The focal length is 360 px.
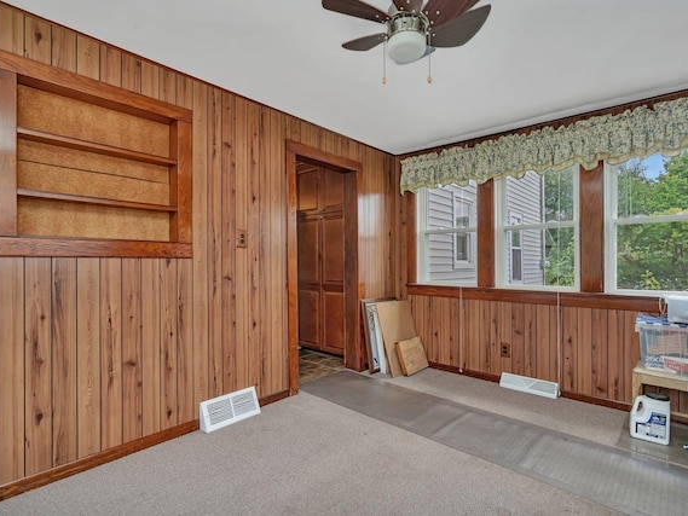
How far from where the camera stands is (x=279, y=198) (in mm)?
3335

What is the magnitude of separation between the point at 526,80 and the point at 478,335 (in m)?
2.49

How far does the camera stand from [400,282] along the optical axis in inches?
181

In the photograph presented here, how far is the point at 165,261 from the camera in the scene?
2.58 metres

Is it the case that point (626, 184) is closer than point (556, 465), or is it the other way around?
point (556, 465)

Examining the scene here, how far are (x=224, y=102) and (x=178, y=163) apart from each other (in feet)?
2.19

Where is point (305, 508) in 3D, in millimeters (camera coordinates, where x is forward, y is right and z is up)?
(1878, -195, -1290)

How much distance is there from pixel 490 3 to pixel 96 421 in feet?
10.6

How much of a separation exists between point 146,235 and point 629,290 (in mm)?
3875

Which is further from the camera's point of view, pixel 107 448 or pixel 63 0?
pixel 107 448

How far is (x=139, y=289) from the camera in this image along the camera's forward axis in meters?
2.46

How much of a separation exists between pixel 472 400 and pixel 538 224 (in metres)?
1.82

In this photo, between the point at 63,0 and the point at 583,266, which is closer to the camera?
the point at 63,0

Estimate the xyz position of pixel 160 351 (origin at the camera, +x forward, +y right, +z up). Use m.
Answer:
(2.54, -1.25, -0.64)

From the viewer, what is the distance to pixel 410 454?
7.73 ft

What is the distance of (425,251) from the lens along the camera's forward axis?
4.44 metres

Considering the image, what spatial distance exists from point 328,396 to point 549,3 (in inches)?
129

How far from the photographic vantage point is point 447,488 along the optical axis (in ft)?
6.55

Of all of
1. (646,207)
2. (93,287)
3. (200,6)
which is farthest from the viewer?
(646,207)

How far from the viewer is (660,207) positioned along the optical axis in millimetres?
2884

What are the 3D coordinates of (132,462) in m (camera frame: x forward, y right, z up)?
(2.31, -1.31, -1.27)

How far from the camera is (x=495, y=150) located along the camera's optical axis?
366 centimetres

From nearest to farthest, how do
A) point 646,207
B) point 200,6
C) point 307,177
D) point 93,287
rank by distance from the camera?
point 200,6 → point 93,287 → point 646,207 → point 307,177
